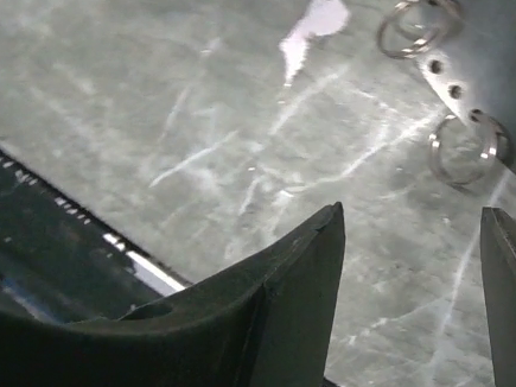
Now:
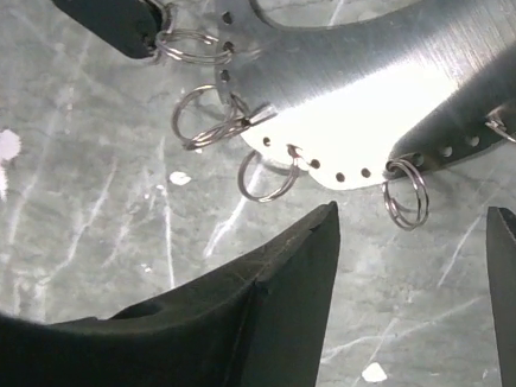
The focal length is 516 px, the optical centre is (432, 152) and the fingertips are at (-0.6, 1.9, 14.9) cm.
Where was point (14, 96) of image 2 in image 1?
out of view
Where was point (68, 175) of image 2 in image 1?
[393, 78]
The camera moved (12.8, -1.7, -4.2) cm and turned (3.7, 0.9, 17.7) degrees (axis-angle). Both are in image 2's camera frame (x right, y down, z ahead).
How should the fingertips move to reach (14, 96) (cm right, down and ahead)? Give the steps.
In image 1: out of view, so can't triangulate
Estimated depth ≈ 20.1 cm
Right of the camera ≈ -16.5 cm
Down from the camera ≈ -2.2 cm
Offset = (right, down, depth) - fingertips = (-16.5, -2.2, 20.1) - (-0.6, 1.9, 14.9) = (-15.9, -4.1, 5.2) cm
Would the fingertips close on that exact spot? no
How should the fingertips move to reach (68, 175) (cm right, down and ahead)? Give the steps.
In image 1: (393, 78)
Lens distortion: small
With the camera's turn undone = (393, 78) rotated by (-3.7, -0.9, -17.7) degrees = (370, 128)
Shift in x = 370 - 68 = 302 px
Pixels from centre = 370 - 432 = -62 px
Depth = (focal length × move right - pixels from centre × move ahead) / shift = (516 × 12.8 - (-62) × (-4.2)) / 302 = (6604.8 - 260.4) / 302 = 6344.4 / 302 = 21.0 cm
Right of the camera ≈ -15.0 cm
Down from the camera ≈ 1.0 cm
Offset = (right, down, depth) - fingertips = (-15.0, 1.0, 21.0) - (-0.6, 1.9, 14.9) = (-14.4, -0.9, 6.1) cm
Would the fingertips close on that exact spot? no
